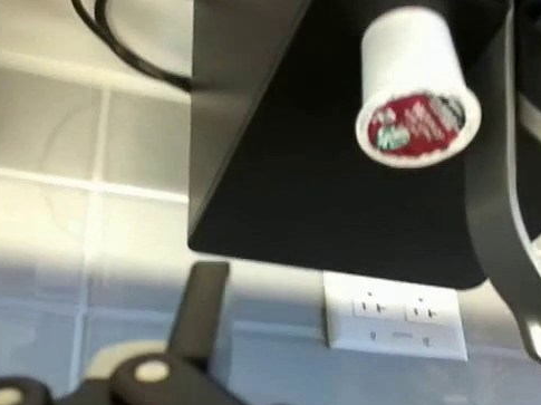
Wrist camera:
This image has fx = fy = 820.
1. Jaw opening for the white pod near (415, 83) in millimetres? A rough figure will do.
41 mm.
2. What is the depth value of the white pod near (415, 83) in millimetres? A rough figure will do.
292 mm.
3. The length of the white pod near (415, 83) is what in millimetres? A rough figure will do.
64 mm.
